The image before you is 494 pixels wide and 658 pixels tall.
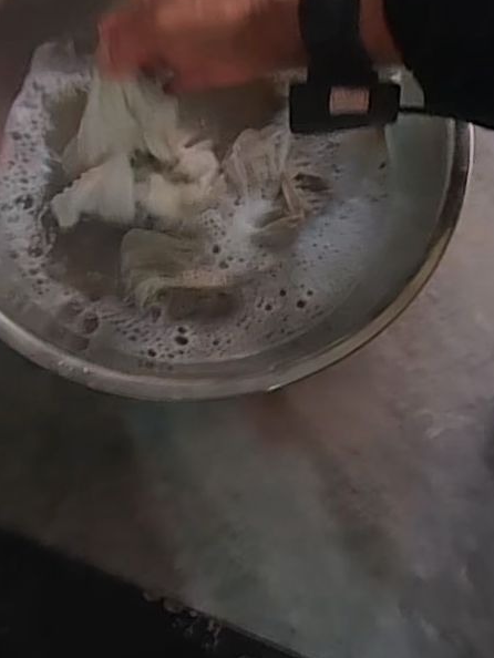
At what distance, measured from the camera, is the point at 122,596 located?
0.481 meters

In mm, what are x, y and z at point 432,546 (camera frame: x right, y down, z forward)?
(140, 163, 489)

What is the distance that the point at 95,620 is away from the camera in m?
0.475

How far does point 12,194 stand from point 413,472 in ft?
1.276

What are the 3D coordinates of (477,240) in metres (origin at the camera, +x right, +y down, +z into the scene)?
(0.199, -0.076, 0.546)

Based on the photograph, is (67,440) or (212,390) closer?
(212,390)

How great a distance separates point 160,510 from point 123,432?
0.066m

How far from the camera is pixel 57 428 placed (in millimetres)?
508

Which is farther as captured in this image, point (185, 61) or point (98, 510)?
point (98, 510)

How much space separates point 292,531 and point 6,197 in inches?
13.67

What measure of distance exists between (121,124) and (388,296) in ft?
0.794

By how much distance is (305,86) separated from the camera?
40.0cm

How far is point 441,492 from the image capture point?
19.63 inches

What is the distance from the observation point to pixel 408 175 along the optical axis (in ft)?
1.716

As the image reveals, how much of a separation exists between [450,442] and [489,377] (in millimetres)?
63

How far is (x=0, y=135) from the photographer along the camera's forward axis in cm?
52.2

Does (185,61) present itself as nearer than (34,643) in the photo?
Yes

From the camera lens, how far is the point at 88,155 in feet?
1.545

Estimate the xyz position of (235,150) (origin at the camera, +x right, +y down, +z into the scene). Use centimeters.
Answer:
(-1.0, -14.8, 52.3)

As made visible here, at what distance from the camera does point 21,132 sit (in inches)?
20.83

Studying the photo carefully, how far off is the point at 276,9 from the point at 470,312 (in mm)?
287
